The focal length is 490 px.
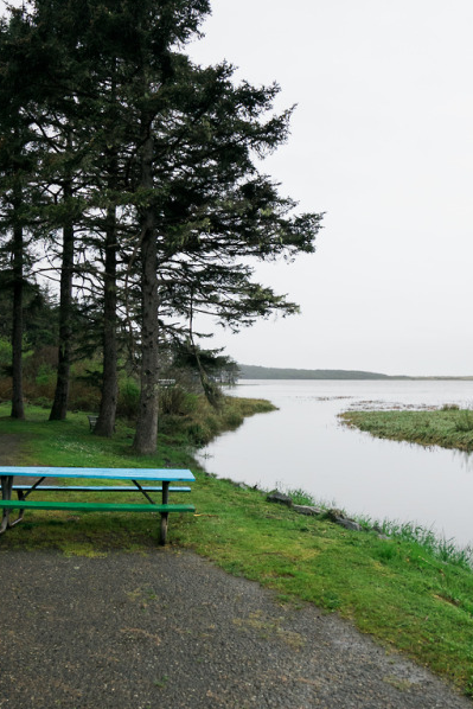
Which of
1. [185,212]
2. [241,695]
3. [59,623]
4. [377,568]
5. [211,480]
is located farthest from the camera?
[185,212]

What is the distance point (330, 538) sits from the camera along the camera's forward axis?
250 inches

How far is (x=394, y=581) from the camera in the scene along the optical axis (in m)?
4.93

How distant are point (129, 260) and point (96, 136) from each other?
3.04m

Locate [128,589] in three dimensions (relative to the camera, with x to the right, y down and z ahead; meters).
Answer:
(-0.97, 2.11, 4.30)

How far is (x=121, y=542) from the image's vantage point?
5.60 metres

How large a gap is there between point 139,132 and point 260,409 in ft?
103

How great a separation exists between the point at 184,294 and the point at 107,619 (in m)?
11.7

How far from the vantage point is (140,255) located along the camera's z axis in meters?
13.6

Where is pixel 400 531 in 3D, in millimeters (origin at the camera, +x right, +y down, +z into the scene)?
(2897, 3149, 8697)

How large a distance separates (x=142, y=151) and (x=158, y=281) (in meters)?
3.35

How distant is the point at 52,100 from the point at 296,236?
6.99m

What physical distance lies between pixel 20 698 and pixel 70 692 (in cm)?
28

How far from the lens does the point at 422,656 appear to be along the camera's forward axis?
3.50m

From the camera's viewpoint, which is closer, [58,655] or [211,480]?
[58,655]

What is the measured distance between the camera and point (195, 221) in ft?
37.5

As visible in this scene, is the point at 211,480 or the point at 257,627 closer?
the point at 257,627

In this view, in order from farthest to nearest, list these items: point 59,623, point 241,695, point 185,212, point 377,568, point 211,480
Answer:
1. point 185,212
2. point 211,480
3. point 377,568
4. point 59,623
5. point 241,695

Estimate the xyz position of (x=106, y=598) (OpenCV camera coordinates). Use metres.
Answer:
(-1.12, 2.09, 4.12)

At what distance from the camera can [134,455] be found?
12.6m

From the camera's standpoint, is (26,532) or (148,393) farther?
(148,393)

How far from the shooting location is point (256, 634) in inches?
144

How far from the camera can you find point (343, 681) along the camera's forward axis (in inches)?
124
